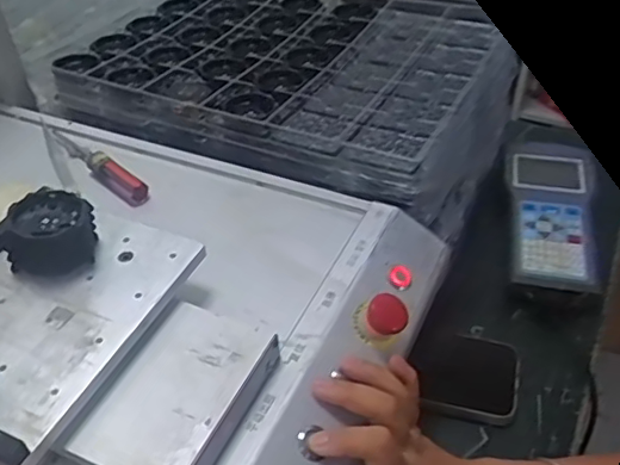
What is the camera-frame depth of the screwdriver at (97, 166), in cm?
59.5
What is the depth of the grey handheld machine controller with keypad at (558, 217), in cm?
69.6
